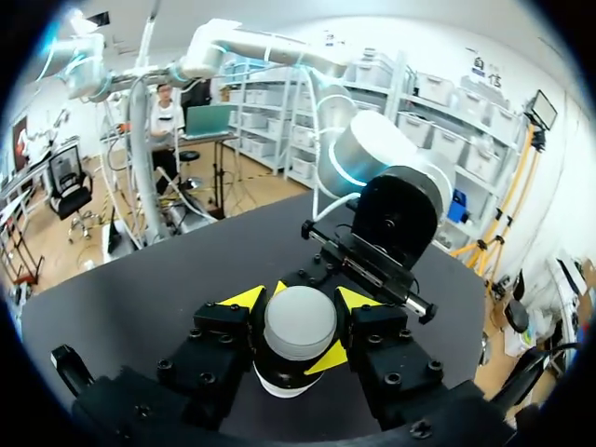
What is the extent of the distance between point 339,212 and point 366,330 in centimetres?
50.8

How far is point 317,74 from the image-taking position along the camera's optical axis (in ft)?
1.507

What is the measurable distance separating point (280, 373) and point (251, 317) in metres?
0.069

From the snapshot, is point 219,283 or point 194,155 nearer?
point 219,283

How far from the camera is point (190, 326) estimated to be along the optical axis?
0.233 meters

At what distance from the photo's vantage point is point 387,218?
138 millimetres

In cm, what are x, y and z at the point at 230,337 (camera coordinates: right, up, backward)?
(-3.0, -4.8, -6.7)

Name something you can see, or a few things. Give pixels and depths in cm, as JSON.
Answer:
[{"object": "cap", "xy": [300, 321], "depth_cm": 8.3}]

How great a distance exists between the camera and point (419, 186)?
0.114 metres

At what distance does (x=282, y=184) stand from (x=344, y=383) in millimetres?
2300

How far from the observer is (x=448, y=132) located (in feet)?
3.593

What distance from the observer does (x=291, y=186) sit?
2356 millimetres

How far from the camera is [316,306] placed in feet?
0.292

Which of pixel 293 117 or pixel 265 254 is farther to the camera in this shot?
pixel 293 117

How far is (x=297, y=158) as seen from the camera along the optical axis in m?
2.288

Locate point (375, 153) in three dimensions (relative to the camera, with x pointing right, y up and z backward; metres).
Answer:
(0.108, 0.099, -0.262)

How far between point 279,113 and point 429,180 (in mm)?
2830

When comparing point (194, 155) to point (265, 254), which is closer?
point (265, 254)
